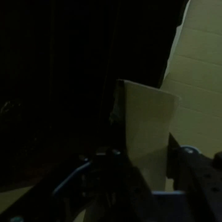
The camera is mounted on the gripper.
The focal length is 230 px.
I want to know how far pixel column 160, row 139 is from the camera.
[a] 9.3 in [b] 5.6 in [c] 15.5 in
[b]
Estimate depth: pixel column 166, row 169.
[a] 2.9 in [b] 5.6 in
[b]
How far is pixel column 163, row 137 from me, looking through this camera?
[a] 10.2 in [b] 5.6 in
[b]
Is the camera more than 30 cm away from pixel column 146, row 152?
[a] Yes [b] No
[b]
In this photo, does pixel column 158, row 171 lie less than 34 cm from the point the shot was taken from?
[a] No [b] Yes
[b]
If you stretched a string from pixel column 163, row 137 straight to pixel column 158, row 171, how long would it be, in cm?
2.1 cm
